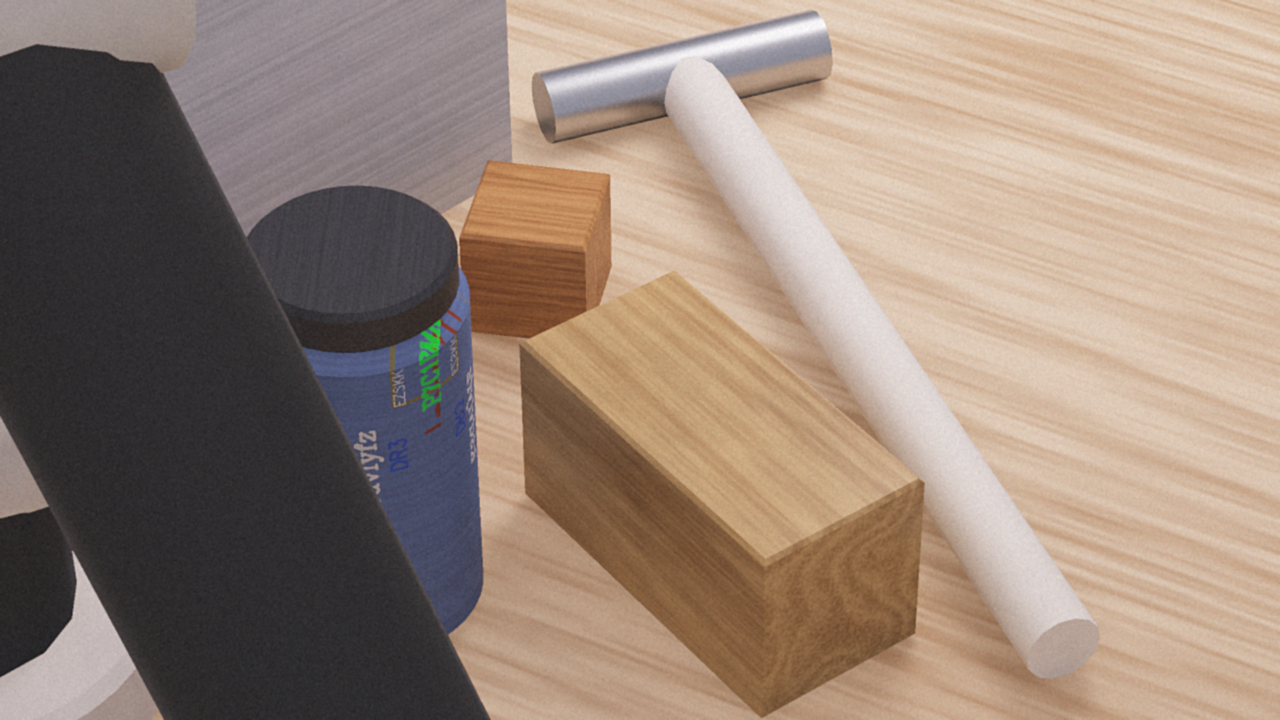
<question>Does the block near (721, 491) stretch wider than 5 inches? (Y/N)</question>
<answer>N</answer>
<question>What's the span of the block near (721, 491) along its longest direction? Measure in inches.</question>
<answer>Around 5.8 inches</answer>
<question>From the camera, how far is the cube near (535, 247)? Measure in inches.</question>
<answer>Around 46.7 inches</answer>
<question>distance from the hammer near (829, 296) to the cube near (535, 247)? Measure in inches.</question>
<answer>Around 4.0 inches</answer>
